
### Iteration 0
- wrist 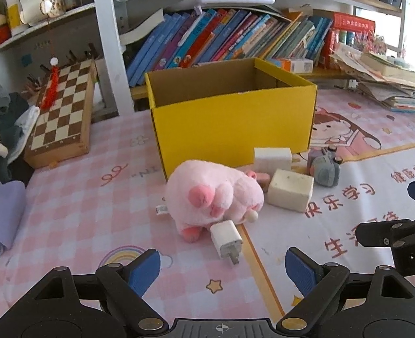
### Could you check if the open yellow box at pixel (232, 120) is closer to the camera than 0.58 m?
Yes.

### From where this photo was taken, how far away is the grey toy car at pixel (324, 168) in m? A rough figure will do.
Approx. 0.30 m.

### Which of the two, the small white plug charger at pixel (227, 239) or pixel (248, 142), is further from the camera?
Pixel (248, 142).


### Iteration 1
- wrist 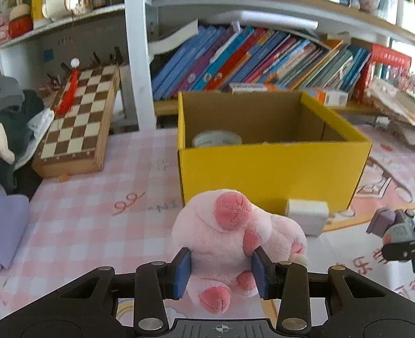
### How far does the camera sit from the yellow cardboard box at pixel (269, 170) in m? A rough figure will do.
Approx. 0.26 m.

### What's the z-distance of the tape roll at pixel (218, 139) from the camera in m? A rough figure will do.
Approx. 0.44 m.

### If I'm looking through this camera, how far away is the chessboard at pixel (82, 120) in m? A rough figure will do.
Approx. 0.43 m.


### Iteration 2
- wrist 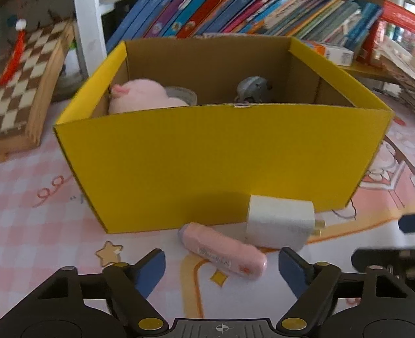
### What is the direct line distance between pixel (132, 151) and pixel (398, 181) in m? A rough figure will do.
Approx. 0.32 m.

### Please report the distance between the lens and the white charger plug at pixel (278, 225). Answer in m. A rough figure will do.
Approx. 0.17 m.

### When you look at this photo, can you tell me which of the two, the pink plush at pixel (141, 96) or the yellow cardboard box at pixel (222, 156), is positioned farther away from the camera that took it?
The pink plush.


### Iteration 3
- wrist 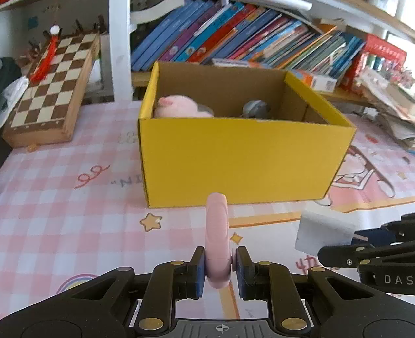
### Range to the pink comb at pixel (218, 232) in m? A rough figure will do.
Approx. 0.13 m.

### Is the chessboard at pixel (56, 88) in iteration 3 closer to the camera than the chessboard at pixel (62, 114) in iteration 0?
Yes.

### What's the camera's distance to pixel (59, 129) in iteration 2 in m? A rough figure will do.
Approx. 0.13 m.

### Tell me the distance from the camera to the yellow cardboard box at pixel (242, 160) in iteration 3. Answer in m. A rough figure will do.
Approx. 0.25 m.

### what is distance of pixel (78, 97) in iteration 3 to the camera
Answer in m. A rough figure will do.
Approx. 0.40 m.

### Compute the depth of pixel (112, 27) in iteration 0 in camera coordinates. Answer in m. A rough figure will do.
Approx. 0.46 m.

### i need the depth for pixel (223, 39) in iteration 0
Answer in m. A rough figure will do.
Approx. 0.61 m.

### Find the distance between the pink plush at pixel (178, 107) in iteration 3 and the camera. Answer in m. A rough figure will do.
Approx. 0.30 m.

